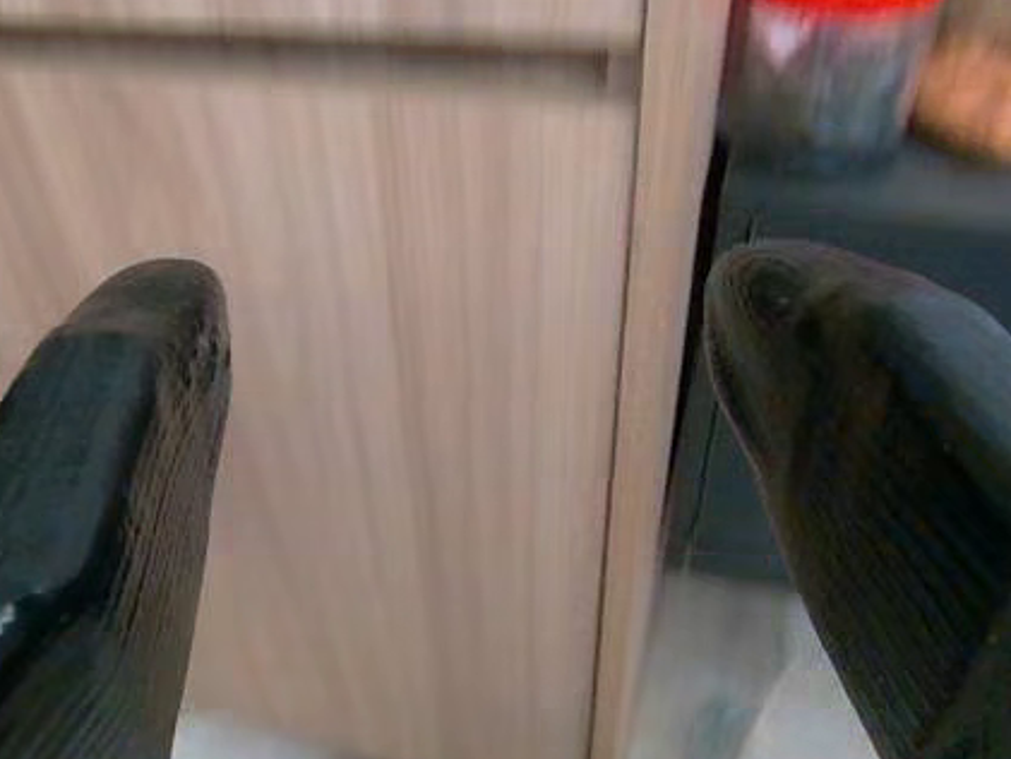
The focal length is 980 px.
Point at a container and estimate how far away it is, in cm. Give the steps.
Position in the image: (836, 37)
Edges: (741, 40), (920, 61)
Apparent span = √((920 - 741)² + (61 - 40)²) = 180 px
True span ≈ 9.1 cm
Depth = focal length · true span / apparent span = 980 · 9.1 / 180 = 49.5 cm
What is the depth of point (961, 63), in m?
0.525
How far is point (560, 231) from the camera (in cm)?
38.2
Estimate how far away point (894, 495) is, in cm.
6.8
